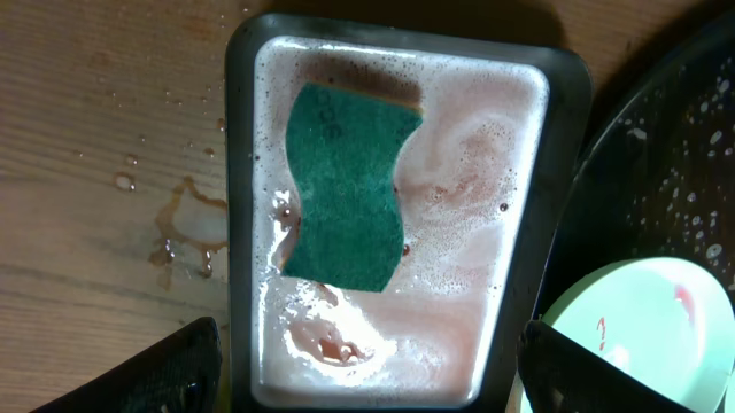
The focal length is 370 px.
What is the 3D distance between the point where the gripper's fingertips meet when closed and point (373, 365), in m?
0.206

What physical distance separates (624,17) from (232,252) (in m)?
0.278

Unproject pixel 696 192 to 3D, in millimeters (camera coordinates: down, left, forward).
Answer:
(-10, -223, 251)

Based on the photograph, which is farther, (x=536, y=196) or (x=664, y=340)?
(x=664, y=340)

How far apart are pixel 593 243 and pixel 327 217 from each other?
0.186 m

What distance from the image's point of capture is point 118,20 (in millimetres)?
200

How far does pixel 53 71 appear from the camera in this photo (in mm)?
206

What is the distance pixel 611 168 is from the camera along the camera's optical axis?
241 mm

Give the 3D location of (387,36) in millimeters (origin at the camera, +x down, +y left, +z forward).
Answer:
(-93, -10, 201)

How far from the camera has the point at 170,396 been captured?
0.248ft

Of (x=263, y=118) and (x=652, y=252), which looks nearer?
(x=263, y=118)

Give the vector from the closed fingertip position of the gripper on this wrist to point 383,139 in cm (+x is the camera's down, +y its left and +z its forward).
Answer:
(-7.2, -0.9, 11.4)

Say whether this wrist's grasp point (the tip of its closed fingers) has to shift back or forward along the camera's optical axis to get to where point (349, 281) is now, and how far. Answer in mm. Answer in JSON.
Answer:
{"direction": "forward", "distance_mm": 137}

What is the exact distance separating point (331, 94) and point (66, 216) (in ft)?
0.612

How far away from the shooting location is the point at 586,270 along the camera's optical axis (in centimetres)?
26.5

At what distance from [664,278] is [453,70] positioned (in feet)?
0.710

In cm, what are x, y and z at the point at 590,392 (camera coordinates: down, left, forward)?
(3.4, -4.0, 6.7)

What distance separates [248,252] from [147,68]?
12.3 centimetres

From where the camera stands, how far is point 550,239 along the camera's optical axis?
0.772 ft

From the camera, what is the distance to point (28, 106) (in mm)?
211

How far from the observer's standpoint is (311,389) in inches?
11.26

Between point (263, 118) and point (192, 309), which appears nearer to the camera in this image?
point (263, 118)

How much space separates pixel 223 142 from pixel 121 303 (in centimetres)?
13.8

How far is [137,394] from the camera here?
63 mm

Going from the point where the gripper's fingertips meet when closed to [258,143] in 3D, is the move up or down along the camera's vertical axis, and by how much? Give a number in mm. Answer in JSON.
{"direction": "up", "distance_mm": 71}
